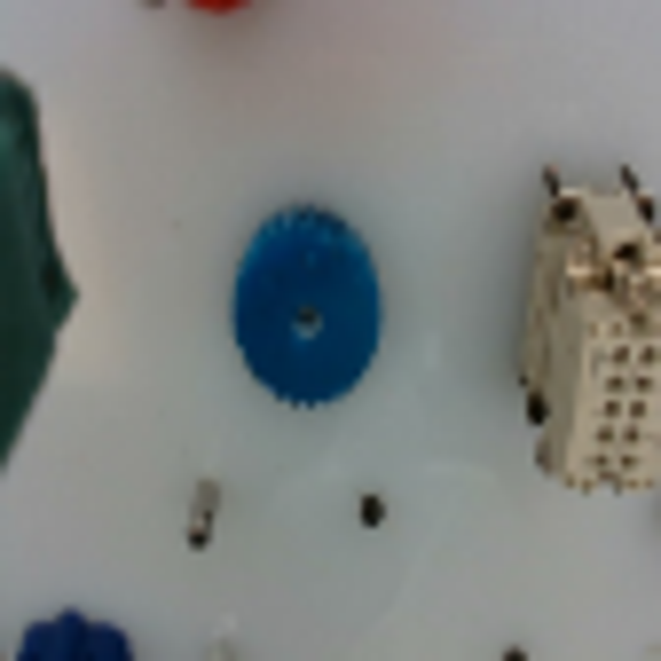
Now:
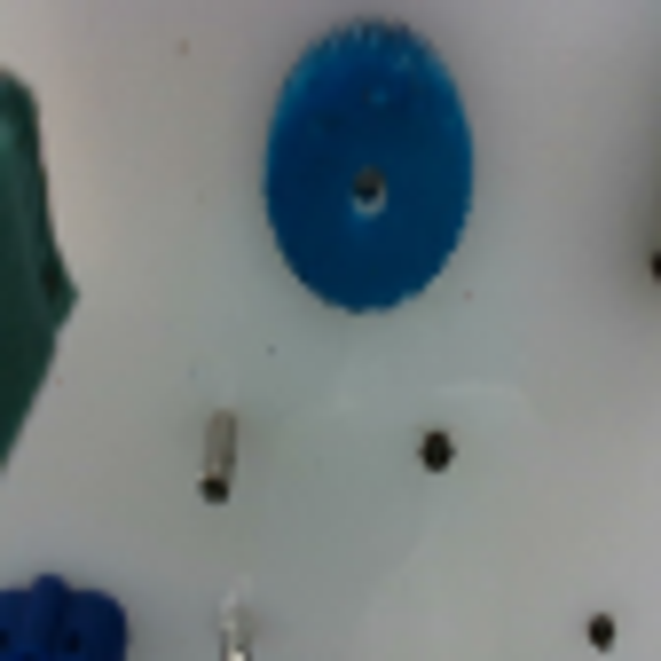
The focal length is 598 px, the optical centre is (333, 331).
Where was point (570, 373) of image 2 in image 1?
out of view
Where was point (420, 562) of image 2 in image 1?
[551, 504]
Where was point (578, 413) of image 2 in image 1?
out of view
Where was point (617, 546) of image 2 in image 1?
out of view
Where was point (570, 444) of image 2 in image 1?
out of view
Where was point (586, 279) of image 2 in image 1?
out of view
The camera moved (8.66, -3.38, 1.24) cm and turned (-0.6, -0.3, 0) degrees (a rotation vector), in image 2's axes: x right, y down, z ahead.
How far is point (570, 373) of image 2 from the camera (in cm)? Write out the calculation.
Same point in image 1: out of view, so can't triangulate
Depth: about 30.1 cm
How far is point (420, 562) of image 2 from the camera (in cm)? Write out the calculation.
Same point in image 1: (551, 504)
Lens distortion: too large to triangulate
Depth: about 34.2 cm
